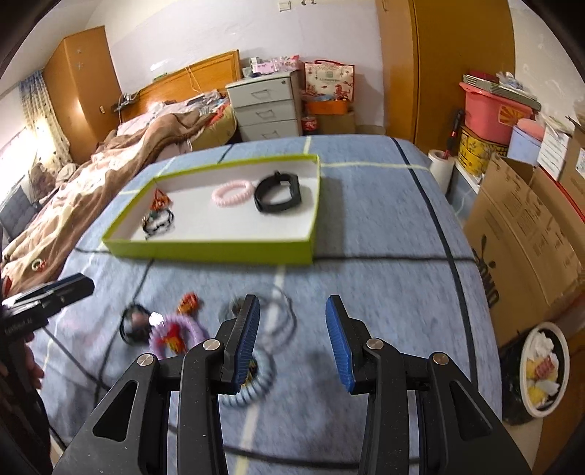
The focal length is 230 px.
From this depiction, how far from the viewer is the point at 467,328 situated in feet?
0.405

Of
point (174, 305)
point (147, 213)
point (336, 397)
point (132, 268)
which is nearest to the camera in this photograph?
point (336, 397)

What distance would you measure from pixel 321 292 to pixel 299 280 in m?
0.021

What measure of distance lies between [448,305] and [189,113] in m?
1.545

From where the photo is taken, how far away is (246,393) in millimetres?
125

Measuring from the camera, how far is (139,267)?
8.65 inches

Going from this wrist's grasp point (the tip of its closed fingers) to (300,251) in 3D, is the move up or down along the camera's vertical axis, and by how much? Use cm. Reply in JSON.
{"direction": "up", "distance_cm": 3.2}

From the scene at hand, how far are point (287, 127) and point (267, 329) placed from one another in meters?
1.350

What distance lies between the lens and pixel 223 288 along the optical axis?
0.614 feet

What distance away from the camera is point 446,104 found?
64.4cm

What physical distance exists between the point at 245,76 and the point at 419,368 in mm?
1845

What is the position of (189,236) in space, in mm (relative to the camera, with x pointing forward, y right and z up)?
(239, -116, 11)

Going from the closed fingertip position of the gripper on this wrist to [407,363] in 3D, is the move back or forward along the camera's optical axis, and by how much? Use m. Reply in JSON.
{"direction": "back", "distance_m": 0.061}

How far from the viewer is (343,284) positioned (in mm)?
172

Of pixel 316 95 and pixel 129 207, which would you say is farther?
pixel 316 95

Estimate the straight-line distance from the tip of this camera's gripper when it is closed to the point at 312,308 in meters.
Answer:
0.038

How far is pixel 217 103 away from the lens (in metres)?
1.280

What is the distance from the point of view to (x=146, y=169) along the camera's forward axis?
44.1cm

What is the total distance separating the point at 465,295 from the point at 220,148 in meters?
0.460

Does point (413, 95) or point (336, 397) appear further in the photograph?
point (413, 95)

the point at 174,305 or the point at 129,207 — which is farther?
the point at 129,207

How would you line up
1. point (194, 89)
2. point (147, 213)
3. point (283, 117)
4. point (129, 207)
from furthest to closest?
point (194, 89) > point (283, 117) > point (147, 213) > point (129, 207)

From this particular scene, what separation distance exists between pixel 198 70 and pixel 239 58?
35.5 cm

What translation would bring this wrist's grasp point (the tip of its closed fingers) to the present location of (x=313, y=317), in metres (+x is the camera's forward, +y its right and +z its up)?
(0.028, 0.016, -0.016)

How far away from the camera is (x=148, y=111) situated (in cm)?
143.6

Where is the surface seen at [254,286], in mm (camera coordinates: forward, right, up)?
(184, -30, -34)

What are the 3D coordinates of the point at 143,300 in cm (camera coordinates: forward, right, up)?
(18.7, -14.8, -5.5)
